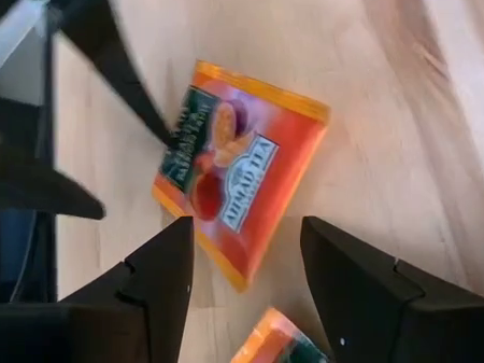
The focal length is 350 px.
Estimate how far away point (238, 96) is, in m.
0.114
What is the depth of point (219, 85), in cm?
12.0
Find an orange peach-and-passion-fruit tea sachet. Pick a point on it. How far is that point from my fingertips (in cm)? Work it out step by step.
Where the fingertips would meet: pixel (253, 229), depth ≈ 10.9 cm
Orange peach-and-passion-fruit tea sachet: pixel (251, 127), depth ≈ 11.0 cm
Forward = object depth - fingertip depth = 11.0 - 10.9 = 0.1 cm
Right of the fingertips ≈ -0.1 cm
Down from the fingertips ≈ -3.2 cm
Straight-line distance = √(forward² + right² + down²) = √(0.1² + (-0.1)² + (-3.2)²) = 3.2 cm
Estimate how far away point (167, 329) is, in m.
0.073
